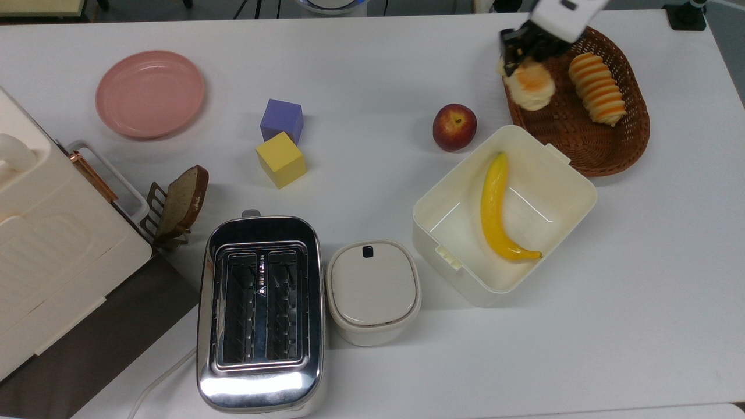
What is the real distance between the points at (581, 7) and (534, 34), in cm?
11.3
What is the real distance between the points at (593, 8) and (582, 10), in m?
0.014
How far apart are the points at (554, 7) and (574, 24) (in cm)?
3.3
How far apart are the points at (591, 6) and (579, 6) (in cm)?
1.5
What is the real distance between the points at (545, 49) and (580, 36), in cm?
5.1
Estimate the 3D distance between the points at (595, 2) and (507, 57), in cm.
16.4
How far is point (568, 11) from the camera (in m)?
0.629
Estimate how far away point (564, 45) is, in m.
0.792
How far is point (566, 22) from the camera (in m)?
0.630
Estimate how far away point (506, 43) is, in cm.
74.5
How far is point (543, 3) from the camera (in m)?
0.631
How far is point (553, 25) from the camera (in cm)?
64.0
